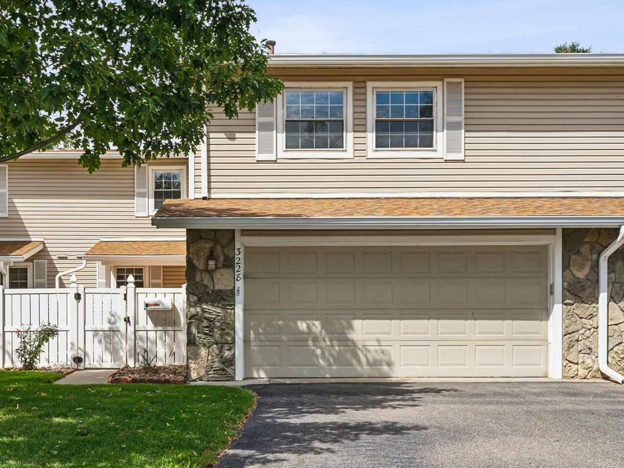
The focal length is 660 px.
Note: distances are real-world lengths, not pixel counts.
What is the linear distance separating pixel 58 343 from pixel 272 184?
4.87 metres

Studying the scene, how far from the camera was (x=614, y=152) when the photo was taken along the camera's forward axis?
11323 millimetres

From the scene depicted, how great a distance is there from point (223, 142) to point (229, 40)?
9.66 ft

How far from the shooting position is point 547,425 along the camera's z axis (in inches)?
283

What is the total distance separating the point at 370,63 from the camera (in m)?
10.9

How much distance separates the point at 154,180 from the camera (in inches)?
712

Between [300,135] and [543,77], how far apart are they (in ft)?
13.9

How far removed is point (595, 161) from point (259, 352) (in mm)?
6474

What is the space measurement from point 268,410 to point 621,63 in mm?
8124

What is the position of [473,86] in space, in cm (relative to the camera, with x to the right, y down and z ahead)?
(274, -251, 1134)

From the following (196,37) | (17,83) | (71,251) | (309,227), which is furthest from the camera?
(71,251)

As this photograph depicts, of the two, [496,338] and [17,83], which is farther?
[496,338]

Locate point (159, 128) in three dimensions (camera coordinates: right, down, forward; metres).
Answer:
(-1.79, -1.24, 7.69)

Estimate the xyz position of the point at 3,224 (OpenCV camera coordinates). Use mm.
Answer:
(-8416, -263, 17789)

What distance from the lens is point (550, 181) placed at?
446 inches

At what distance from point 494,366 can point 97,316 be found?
693cm

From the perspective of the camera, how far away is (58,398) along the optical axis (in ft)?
27.4

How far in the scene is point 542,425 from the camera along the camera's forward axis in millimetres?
7225

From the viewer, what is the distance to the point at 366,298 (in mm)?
10513

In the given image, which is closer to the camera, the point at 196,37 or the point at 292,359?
the point at 196,37

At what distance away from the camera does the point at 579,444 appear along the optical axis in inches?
254

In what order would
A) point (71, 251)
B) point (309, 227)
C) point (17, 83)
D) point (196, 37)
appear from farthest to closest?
point (71, 251) > point (309, 227) > point (196, 37) > point (17, 83)
